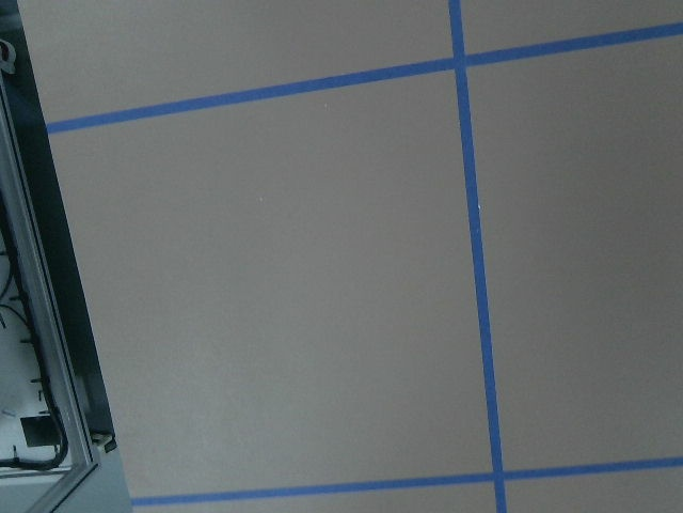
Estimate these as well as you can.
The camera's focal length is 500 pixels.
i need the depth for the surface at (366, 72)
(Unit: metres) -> roughly 0.448 m
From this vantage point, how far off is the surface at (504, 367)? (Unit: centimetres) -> roughly 48.5 cm
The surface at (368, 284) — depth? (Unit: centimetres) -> roughly 48.1 cm
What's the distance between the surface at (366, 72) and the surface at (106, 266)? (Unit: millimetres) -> roughly 319 mm
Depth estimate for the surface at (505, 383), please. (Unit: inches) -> roughly 19.2 in
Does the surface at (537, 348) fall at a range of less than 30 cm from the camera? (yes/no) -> no
